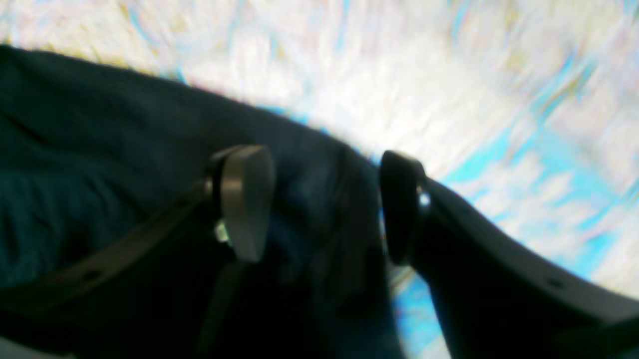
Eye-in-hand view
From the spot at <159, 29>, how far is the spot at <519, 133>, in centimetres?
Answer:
24.8 cm
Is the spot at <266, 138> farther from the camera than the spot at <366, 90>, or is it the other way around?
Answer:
The spot at <366, 90>
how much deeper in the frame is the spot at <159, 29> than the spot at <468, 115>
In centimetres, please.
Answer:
2.5 cm
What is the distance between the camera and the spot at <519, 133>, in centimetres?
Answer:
16.3 cm
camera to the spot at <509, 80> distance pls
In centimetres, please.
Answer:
17.3 cm
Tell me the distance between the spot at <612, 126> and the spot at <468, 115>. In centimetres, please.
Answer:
8.8 cm
